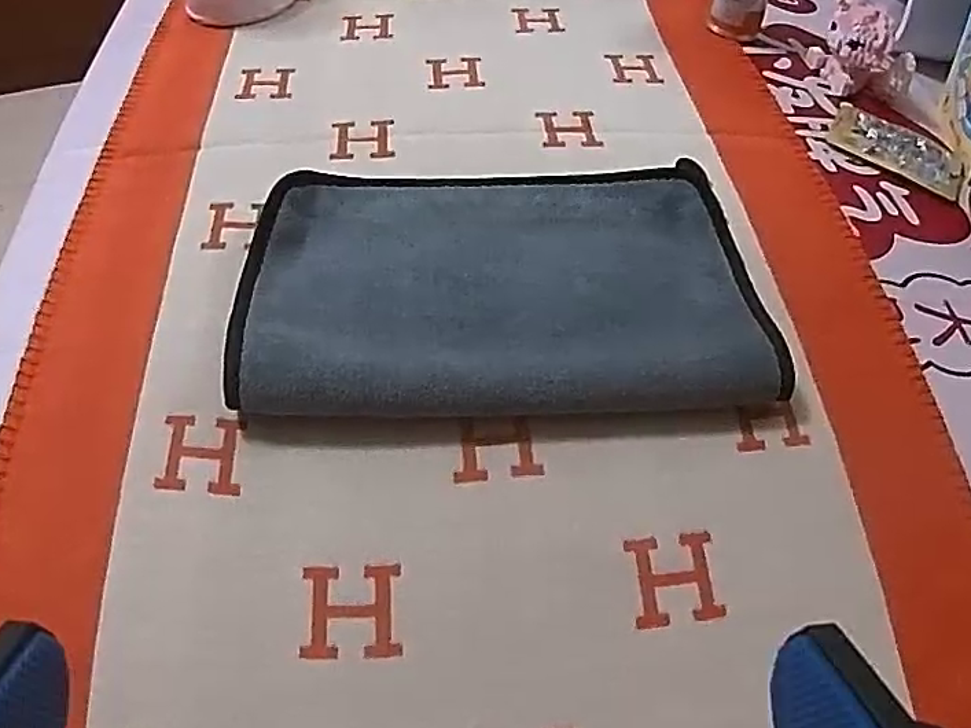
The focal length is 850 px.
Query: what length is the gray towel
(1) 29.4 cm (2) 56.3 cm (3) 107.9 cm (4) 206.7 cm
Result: (1) 29.4 cm
